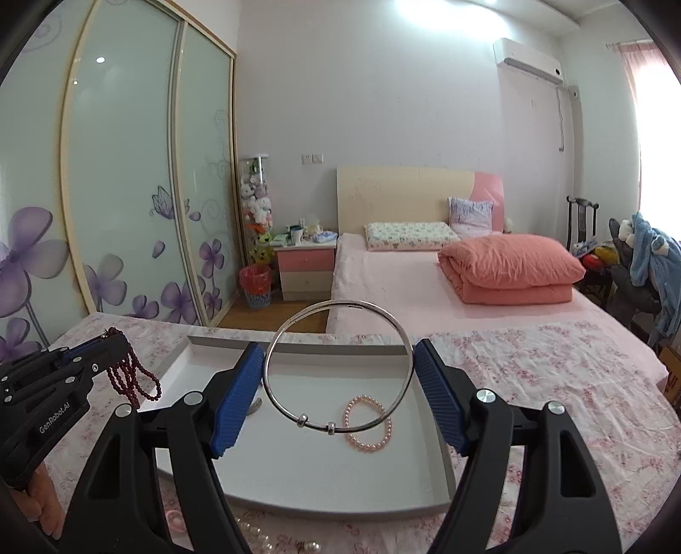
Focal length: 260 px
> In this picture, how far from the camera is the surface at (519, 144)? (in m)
Looks like 1.800 m.
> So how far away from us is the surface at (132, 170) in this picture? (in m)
It's 0.894 m away.
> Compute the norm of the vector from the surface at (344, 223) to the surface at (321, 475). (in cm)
Roughly 200.1 cm in a straight line.
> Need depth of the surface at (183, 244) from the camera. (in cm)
Approximately 137.8 cm.
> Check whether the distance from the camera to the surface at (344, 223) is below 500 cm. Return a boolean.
True
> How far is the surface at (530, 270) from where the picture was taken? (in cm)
Close to 92.1 cm.
